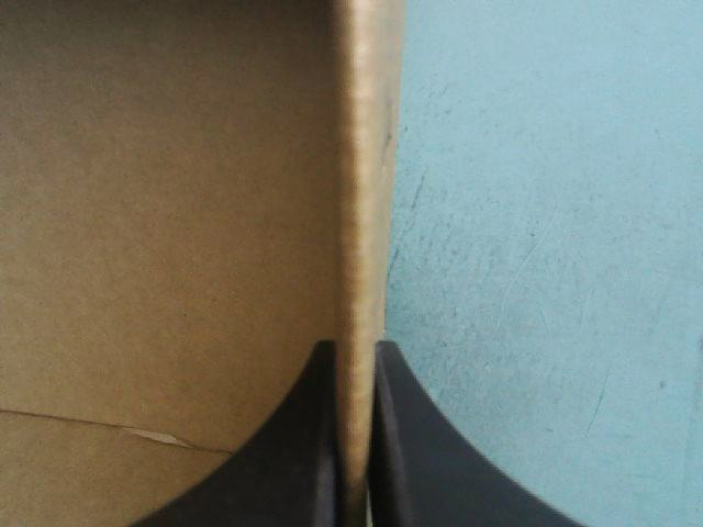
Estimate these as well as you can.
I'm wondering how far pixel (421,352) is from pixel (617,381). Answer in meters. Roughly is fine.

Around 0.12 m, point to point.

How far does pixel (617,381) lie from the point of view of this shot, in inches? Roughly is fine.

It's about 13 in away.

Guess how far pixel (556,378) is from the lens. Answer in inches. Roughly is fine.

Somewhere near 13 in.

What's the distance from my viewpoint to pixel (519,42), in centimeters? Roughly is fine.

I'd estimate 40 cm.

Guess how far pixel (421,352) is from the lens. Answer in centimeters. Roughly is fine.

33 cm.

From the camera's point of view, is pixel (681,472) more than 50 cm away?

No

